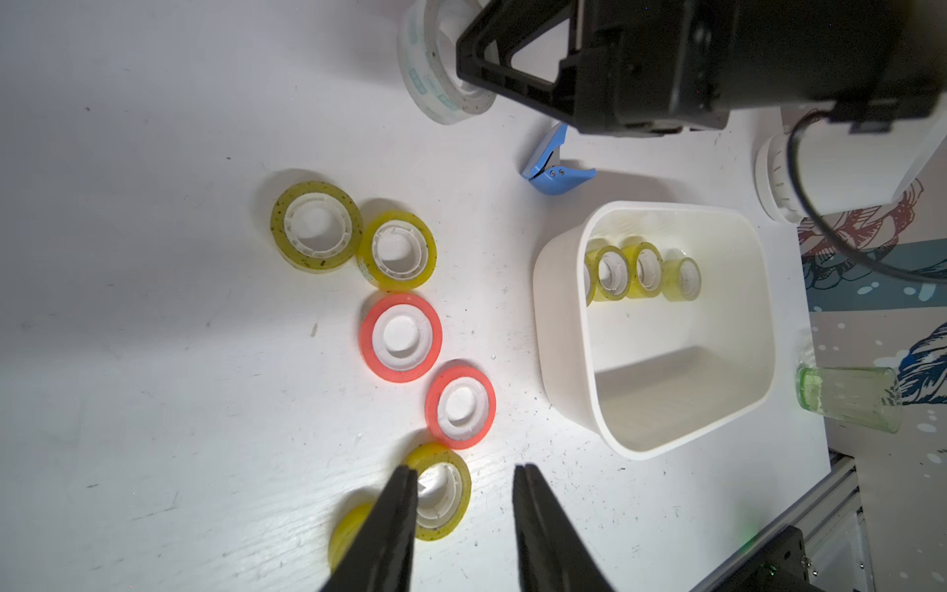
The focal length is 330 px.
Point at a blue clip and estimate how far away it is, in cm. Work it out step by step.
Location: (550, 177)
Endpoints: (539, 143), (569, 190)
Apparent span = sqrt((569 - 539)^2 + (190 - 143)^2) = 56 px
True span ≈ 4.3 cm
Distance = focal length * true span / apparent span = 330 * 4.3 / 56 = 25.3 cm
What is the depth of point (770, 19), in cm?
7.8
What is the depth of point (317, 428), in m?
0.19
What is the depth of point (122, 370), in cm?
15.9
